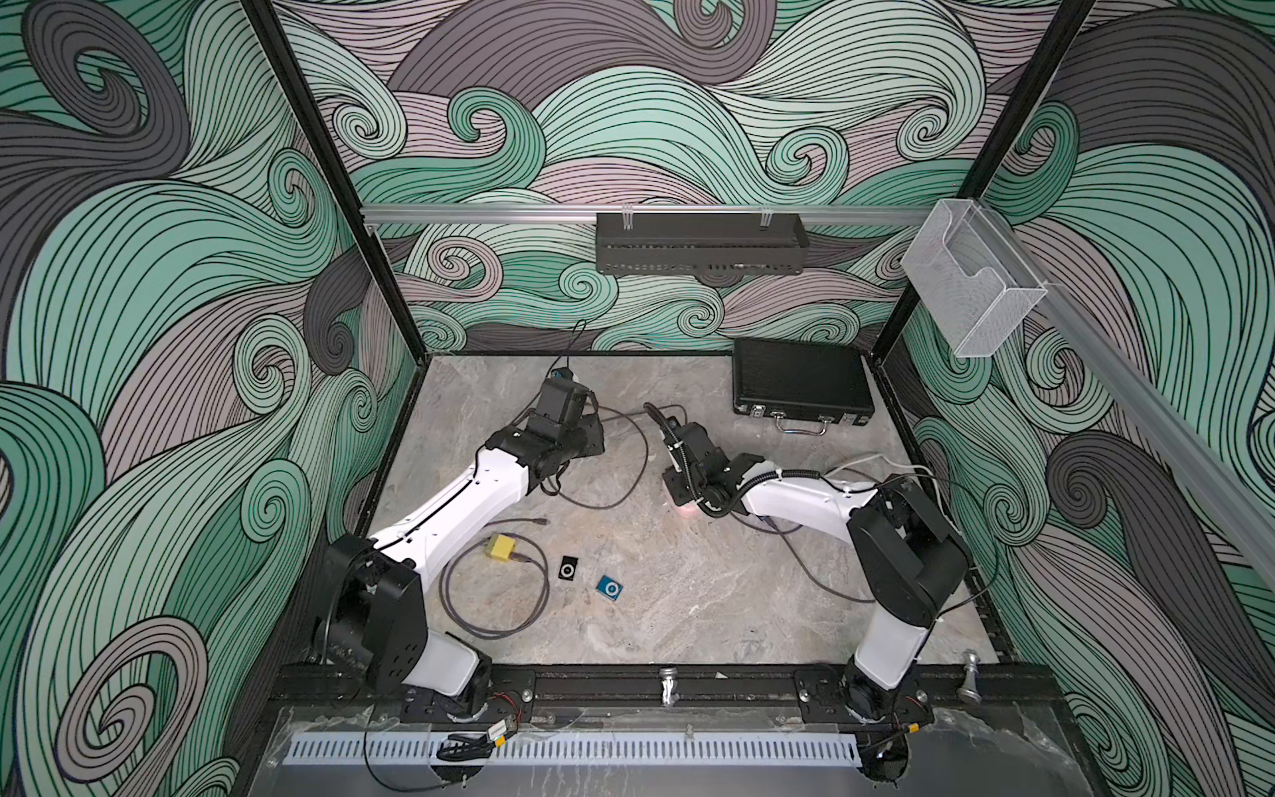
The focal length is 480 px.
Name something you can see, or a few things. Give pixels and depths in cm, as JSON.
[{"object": "black mp3 player", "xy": [568, 565], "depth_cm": 87.5}, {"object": "blue mp3 player", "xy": [610, 587], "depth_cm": 85.2}, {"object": "yellow charger adapter", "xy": [503, 545], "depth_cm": 89.1}]
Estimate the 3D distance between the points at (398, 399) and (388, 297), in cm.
24.4
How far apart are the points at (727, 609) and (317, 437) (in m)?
0.797
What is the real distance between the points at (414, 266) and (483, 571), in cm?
68.0
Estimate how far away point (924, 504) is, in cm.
49.9
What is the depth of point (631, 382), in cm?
118.1
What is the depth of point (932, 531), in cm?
49.3
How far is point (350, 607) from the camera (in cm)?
45.5
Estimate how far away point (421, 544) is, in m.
0.454
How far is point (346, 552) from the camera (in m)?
0.438
